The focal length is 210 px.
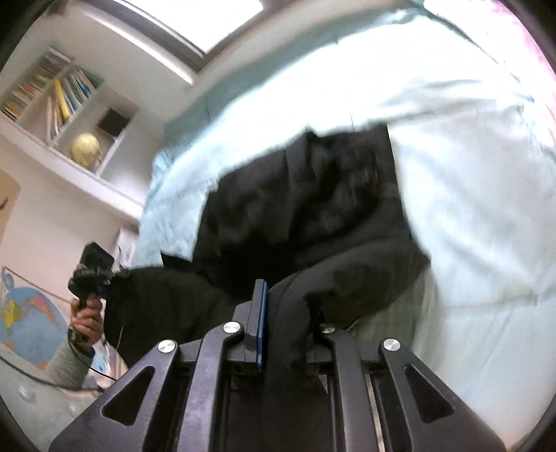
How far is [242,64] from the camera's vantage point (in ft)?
2.560

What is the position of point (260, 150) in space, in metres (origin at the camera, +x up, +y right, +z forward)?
(0.221, -0.047, 0.556)

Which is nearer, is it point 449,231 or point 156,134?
point 449,231

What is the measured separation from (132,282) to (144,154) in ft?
4.248

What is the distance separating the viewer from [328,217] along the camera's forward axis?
29.2cm

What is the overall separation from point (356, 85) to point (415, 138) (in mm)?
263

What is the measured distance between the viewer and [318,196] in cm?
30.1

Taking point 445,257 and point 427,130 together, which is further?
point 427,130

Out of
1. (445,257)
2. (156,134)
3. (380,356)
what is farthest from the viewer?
(156,134)

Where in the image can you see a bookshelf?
(58,93)

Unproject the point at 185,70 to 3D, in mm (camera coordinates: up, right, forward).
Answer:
(884, -511, 846)

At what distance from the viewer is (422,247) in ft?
0.767

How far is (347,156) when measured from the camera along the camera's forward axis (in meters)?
0.297

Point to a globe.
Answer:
(85, 149)

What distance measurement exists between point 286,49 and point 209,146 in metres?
0.551

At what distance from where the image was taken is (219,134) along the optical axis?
78.5 centimetres

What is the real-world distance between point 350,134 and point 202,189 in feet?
1.715

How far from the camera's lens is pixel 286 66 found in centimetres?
69.9

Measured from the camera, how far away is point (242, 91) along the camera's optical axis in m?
0.832
